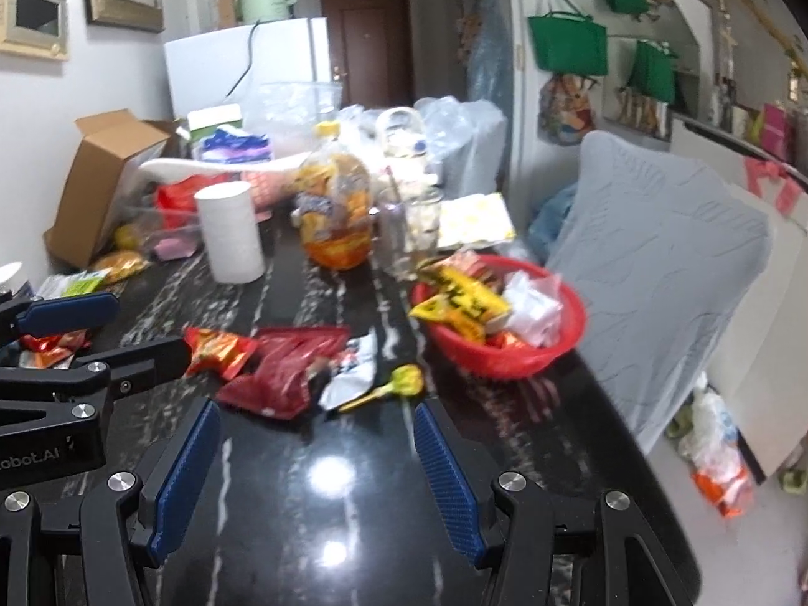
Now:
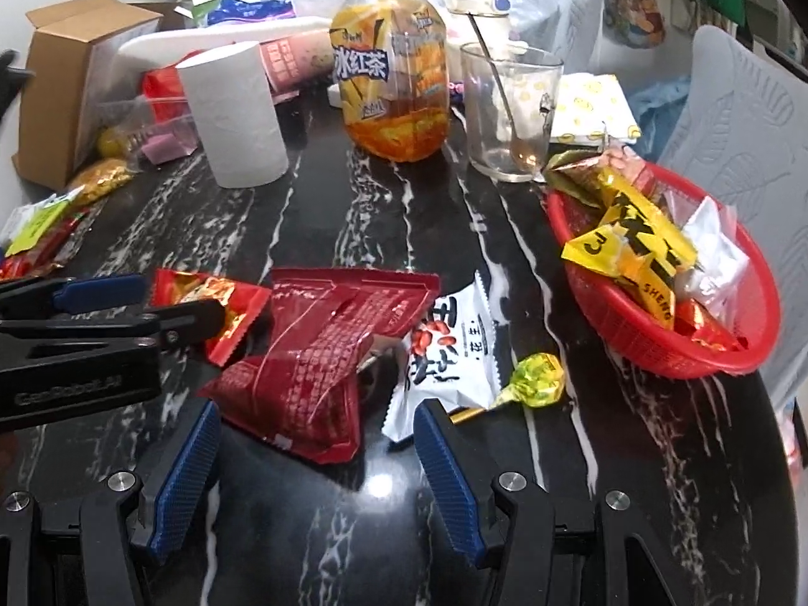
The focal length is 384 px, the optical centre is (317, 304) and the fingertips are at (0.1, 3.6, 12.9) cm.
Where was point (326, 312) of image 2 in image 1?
[290, 346]
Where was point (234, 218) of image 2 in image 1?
[229, 303]
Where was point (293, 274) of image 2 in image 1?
[272, 331]
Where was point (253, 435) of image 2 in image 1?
[251, 411]
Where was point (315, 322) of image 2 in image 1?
[285, 350]
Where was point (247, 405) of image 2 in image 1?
[249, 392]
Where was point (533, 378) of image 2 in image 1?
[401, 378]
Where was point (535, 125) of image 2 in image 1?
[426, 241]
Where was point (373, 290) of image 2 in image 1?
[316, 336]
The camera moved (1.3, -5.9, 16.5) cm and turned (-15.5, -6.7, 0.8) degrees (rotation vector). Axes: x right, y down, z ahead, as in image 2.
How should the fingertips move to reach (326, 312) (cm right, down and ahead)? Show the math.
In image 1: (290, 346)
Lens distortion: small
Corrected for the turn = (290, 346) rotated by (15.5, 6.7, -0.8) degrees = (335, 241)
Shift in y = 241 − 312 = -71 px
Pixels from centre = 241 − 304 = -63 px
Depth = (focal length × move down − pixels from centre × move ahead) / shift = (384 × (-5.9) − (-63) × 16.5) / (-71) = (-2265.6 − (-1039.5)) / (-71) = -1226.1 / (-71) = 17.3 cm
Right of the camera = (x − centre x) × depth / focal length = (326 − 317) × 17.3 / 384 = 0.4 cm
Down from the camera = (y − centre y) × depth / focal length = (312 − 304) × 17.3 / 384 = 0.4 cm
Offset = (right, down, depth) − fingertips = (0.4, 0.4, 17.3) − (0.1, 3.6, 12.9) = (0.3, -3.2, 4.4) cm
Between the fingers? no
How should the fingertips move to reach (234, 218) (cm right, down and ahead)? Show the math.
In image 1: (229, 303)
Lens distortion: small
Corrected for the turn = (229, 303) rotated by (15.5, 6.7, -0.8) degrees = (272, 198)
Shift in x = 272 − 234 = 38 px
Pixels from centre = 272 − 317 = -45 px
Depth = (focal length × move right − pixels from centre × move ahead) / shift = (384 × 1.3 − (-45) × 16.5) / 38 = (499.2 − (-742.5)) / 38 = 1241.7 / 38 = 32.7 cm
Right of the camera ≈ -7.3 cm
Down from the camera ≈ -7.5 cm
Offset = (right, down, depth) − fingertips = (-7.3, -7.5, 32.7) − (0.1, 3.6, 12.9) = (-7.4, -11.1, 19.8) cm
Between the fingers? no
